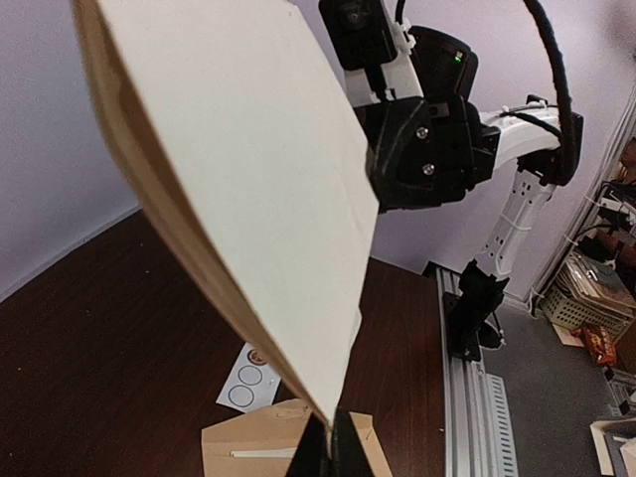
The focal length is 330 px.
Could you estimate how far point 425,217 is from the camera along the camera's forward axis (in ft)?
2.602

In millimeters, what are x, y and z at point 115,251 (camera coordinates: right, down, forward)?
(-394, 6, 542)

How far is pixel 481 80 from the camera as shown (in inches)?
24.04

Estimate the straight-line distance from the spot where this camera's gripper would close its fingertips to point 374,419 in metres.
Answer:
0.371

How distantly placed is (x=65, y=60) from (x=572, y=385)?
1.142 metres

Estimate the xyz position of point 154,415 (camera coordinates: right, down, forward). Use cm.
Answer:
(-20.4, 19.7, 32.7)

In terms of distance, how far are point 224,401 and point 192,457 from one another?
0.283ft

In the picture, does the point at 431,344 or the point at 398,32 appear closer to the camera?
the point at 398,32

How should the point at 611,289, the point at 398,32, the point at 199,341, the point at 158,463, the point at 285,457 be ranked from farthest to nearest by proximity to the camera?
the point at 611,289 > the point at 199,341 > the point at 285,457 > the point at 158,463 > the point at 398,32

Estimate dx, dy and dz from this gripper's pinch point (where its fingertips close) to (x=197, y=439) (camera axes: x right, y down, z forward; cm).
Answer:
(-14.9, 16.5, 22.9)

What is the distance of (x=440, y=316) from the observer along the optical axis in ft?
2.161

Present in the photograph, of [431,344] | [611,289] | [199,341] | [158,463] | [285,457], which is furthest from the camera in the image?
[611,289]

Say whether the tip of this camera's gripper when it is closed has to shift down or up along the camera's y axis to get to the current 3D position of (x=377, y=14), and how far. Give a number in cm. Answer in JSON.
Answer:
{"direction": "up", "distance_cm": 18.4}

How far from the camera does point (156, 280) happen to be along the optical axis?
0.517 metres

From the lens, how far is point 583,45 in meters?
0.497

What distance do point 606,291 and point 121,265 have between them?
109.7cm

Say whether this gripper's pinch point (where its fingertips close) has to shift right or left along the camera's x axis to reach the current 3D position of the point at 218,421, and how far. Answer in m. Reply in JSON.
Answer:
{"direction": "left", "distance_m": 0.131}

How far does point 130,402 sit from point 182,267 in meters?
0.282

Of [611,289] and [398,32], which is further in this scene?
[611,289]

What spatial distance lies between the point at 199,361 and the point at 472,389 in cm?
43.7

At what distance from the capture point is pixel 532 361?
1.948 ft

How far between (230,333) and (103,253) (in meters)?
0.295

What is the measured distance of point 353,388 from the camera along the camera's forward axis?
1.481 ft

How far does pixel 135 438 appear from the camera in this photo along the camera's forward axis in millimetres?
294

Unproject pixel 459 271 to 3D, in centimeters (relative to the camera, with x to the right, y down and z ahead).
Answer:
(35.1, 6.1, 83.8)

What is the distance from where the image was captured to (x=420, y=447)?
1.267ft

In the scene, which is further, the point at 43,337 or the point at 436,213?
the point at 436,213
